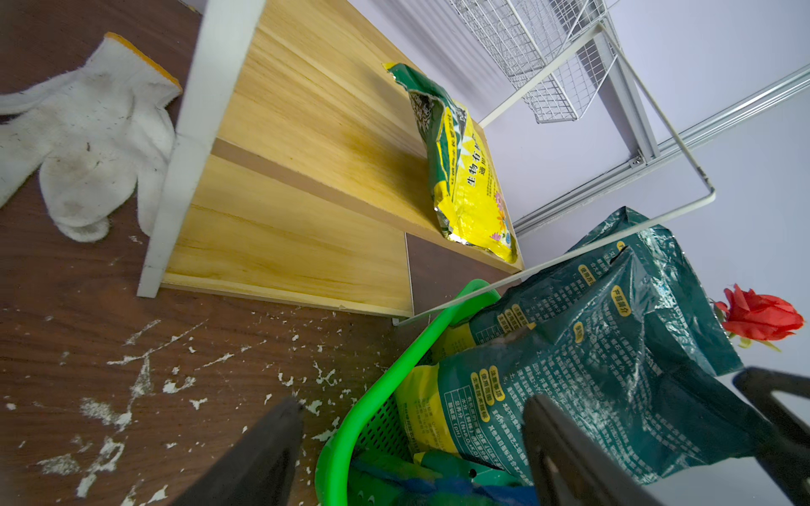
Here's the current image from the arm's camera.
Prompt: What direction, left or right, puts the gripper in line with the bag @ (465,188)? Reply in plain English.
Response: Going by the photo, right.

Prompt: Quick check: fingertips to the green packet @ (549,292), along the approach axis, how far? Roughly is fine. Reply in plain English.
Response: Still 19 cm.

Prompt: Distance from the jaw tips to the white glove along the approach axis? Roughly is fine. Reply in plain English.
Response: 20 cm more.

Prompt: For the next grasp on the green basket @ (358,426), shift left or shift right? Reply in plain English.
Response: Looks like left.

Prompt: What's the left-right and up-down distance between where the gripper is pointing and the white glove? Roughly is fine. Reply in plain English.
Response: 27 cm left and 7 cm up, roughly.

Prompt: Where does the green packet @ (549,292) sit, left or right, with respect to the gripper? Reply in plain English.
Response: I'd say right.

Prompt: Report the distance the bag @ (465,188) lies ahead of the fingertips along the gripper's heading. Roughly is fine. Reply in plain English.
Response: Roughly 14 cm ahead of the tips.

